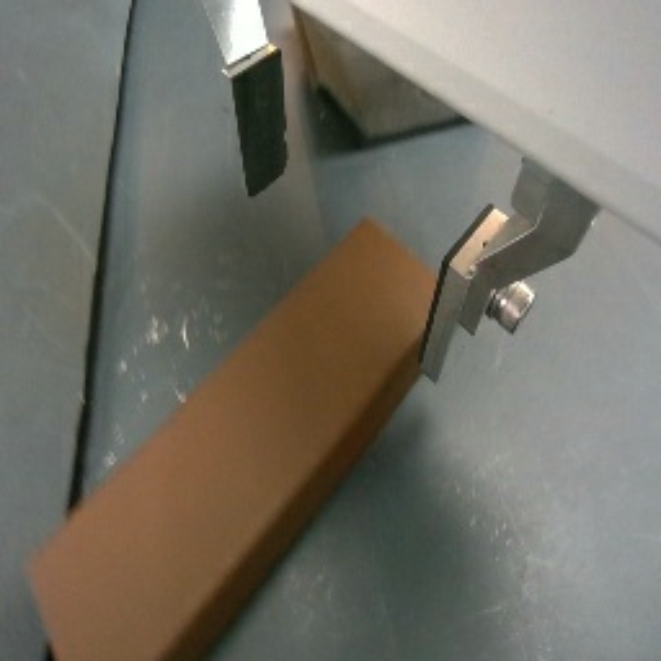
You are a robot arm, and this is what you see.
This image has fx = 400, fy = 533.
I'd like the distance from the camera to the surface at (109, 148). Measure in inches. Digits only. 9.2
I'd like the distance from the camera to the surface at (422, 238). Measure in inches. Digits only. 7.9
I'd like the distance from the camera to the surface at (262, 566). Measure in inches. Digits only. 5.1
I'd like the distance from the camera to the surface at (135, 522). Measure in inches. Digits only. 4.8
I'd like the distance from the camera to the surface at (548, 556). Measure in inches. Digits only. 5.3
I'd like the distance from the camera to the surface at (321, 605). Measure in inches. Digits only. 5.3
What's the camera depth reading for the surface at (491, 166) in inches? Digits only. 8.7
